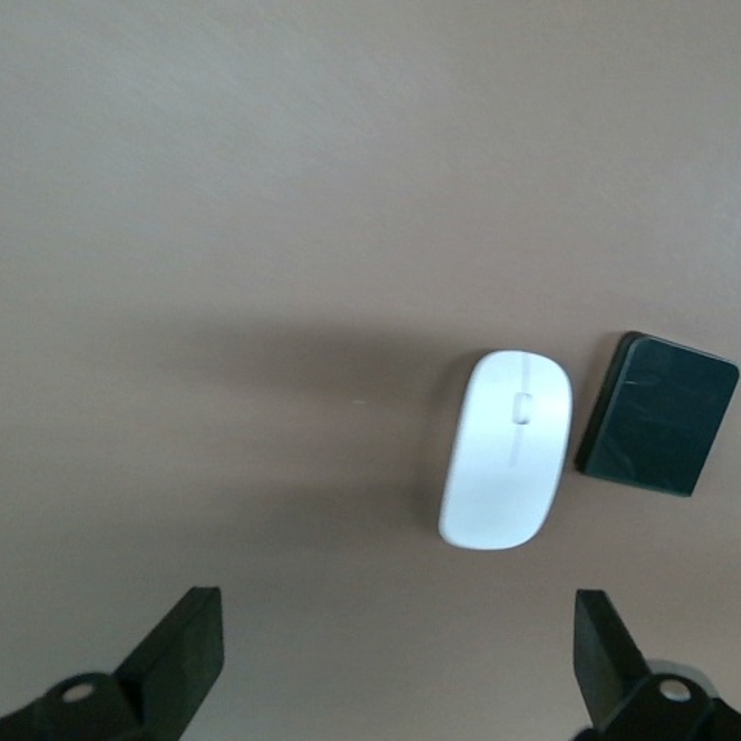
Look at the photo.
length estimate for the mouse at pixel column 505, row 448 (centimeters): 11.3
